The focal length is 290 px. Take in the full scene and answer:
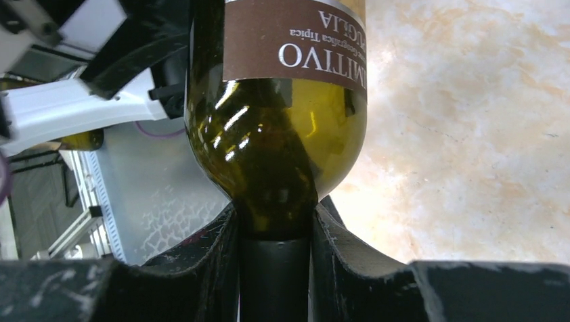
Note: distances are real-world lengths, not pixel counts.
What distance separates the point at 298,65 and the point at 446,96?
0.939 feet

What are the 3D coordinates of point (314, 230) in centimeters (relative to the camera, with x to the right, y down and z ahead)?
(1.1, 2.6, 11.0)

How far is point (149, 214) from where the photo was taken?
0.600 meters

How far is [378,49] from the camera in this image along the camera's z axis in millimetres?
360

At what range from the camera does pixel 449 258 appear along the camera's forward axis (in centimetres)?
31.5

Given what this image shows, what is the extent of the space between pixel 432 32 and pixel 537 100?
0.125m

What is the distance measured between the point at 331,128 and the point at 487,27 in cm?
30.3

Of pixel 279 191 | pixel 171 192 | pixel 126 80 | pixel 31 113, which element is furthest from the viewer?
pixel 171 192

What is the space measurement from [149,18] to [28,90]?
25.2cm

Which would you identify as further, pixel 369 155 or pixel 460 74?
pixel 369 155

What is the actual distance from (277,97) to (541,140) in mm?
306

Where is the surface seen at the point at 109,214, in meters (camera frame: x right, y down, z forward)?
(-0.416, 0.126, 0.686)

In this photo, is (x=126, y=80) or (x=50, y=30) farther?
(x=126, y=80)

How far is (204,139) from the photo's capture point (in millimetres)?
103

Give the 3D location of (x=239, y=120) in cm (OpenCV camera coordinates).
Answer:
(-1.5, -1.3, 9.7)

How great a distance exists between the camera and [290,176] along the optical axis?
0.103m

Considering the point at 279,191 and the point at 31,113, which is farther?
the point at 31,113

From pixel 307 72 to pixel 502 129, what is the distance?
28.9 centimetres

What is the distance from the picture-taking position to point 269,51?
3.67 inches

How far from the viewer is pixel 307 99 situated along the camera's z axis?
0.316 ft

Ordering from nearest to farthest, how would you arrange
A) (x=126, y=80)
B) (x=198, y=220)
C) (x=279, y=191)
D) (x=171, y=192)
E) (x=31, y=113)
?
(x=279, y=191) → (x=126, y=80) → (x=31, y=113) → (x=198, y=220) → (x=171, y=192)

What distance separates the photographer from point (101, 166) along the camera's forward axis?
0.715m

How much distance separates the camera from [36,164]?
305.3 cm
